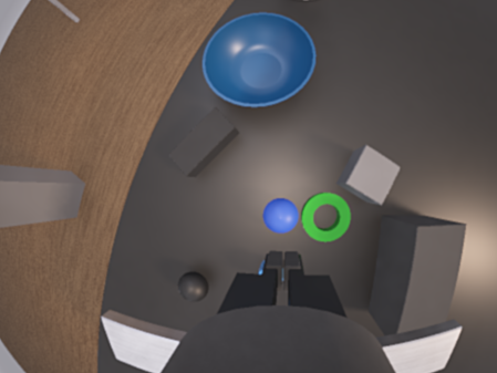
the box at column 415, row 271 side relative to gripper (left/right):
right
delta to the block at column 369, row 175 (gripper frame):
right by 3.5 inches, then up by 2.1 inches, then forward by 3.8 inches
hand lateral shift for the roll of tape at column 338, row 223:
right by 2.5 inches
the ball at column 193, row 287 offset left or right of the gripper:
left by 4.2 inches
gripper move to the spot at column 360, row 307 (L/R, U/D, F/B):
right by 4.1 inches, then down by 5.1 inches, then forward by 5.3 inches
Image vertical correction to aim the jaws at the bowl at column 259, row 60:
up
